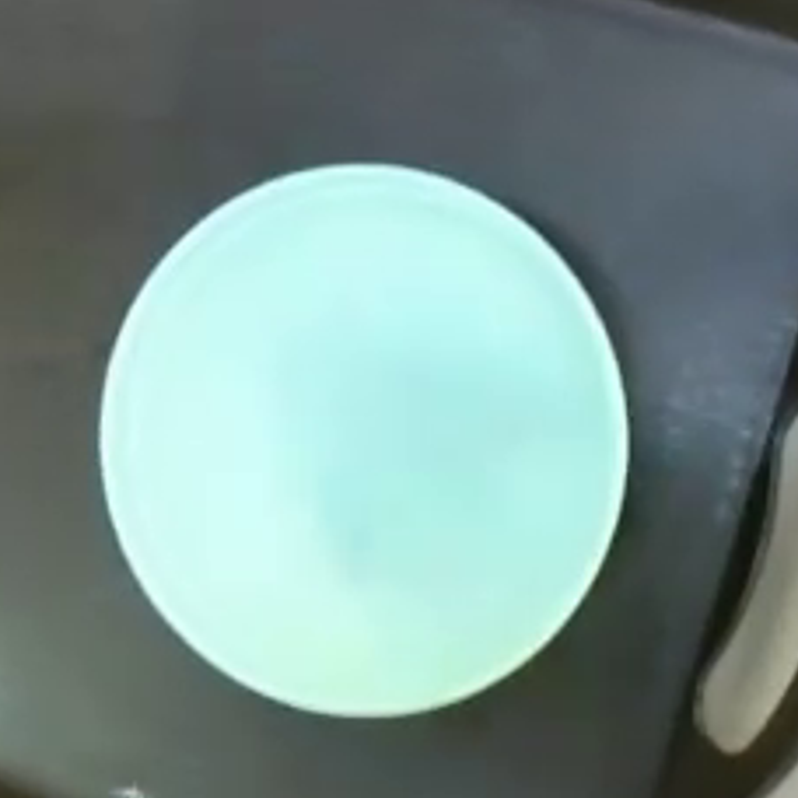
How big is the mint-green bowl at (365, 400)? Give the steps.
Physical size ~ 11.5 cm
Edges: (173, 250), (554, 631)
Size in pixels = sqrt((554 - 173)**2 + (631 - 250)**2) = 539 px
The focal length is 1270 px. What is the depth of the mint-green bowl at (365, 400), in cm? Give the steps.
Distance from the camera = focal length * physical size / size in pixels = 1270 * 11.5 / 539 = 27.1 cm
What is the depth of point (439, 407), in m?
0.288
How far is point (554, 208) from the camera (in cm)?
30.4
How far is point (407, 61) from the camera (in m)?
0.305
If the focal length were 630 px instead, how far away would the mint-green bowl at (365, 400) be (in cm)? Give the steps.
Distance from the camera = focal length * physical size / size in pixels = 630 * 11.5 / 539 = 13.4 cm
